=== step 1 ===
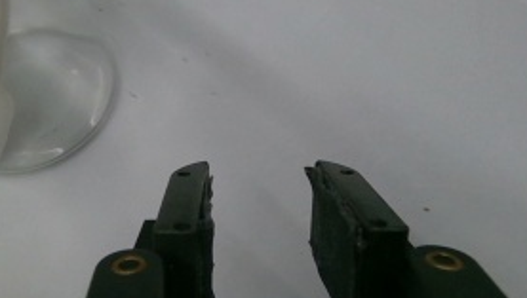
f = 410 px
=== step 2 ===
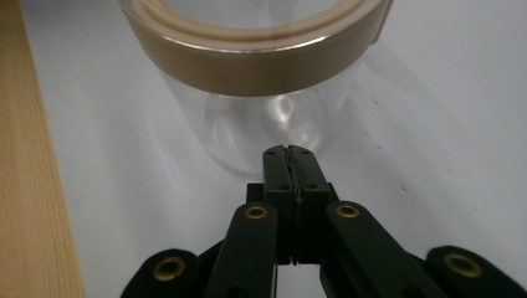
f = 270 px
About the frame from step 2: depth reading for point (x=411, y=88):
16cm
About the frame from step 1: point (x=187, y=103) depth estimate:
17cm
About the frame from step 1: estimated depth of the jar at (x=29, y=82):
18cm
